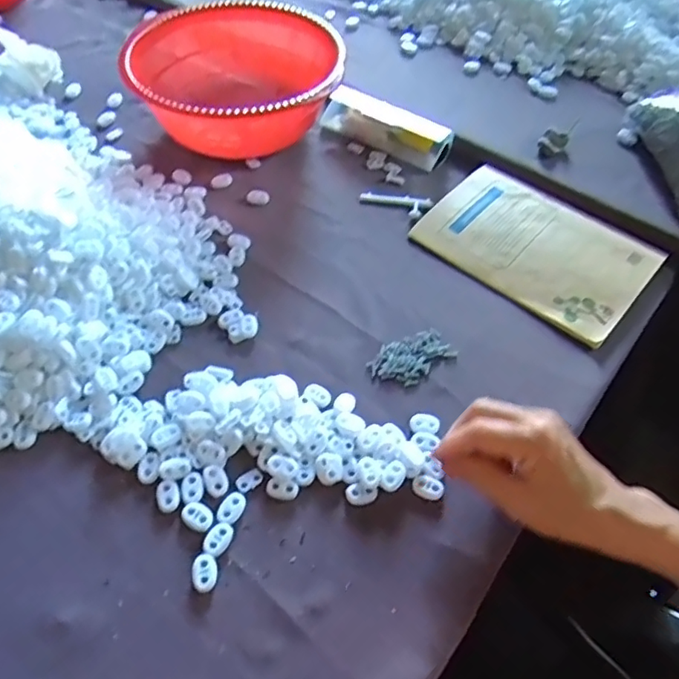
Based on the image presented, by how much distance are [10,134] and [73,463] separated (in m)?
0.42

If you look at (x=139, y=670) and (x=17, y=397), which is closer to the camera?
(x=139, y=670)

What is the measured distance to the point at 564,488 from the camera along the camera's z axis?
0.35m

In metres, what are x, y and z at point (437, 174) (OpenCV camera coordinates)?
(0.111, -0.186, 0.647)

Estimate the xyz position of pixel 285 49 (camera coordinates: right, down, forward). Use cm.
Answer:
(-6.8, -36.7, 72.3)

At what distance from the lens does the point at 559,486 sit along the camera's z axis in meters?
0.35

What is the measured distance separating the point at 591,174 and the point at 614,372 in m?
0.26

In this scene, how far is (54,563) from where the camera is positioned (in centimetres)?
37.6

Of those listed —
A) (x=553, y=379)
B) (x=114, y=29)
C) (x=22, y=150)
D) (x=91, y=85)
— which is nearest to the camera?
(x=553, y=379)

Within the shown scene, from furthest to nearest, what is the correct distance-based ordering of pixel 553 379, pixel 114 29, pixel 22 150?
1. pixel 114 29
2. pixel 22 150
3. pixel 553 379

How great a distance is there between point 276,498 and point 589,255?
1.237ft

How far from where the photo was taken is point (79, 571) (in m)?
0.37

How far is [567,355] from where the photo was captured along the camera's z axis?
19.67 inches

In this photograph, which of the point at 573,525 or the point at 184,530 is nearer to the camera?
the point at 573,525

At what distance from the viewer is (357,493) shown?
1.337ft

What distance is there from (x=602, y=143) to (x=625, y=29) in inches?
9.29

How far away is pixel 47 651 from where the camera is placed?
34.6 cm

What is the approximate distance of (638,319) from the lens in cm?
51.7

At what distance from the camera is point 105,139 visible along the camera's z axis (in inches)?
26.43

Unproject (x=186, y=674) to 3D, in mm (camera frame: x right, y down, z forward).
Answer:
(-91, 199, 340)

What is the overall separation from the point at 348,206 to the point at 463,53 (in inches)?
13.98

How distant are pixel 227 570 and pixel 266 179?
415 mm
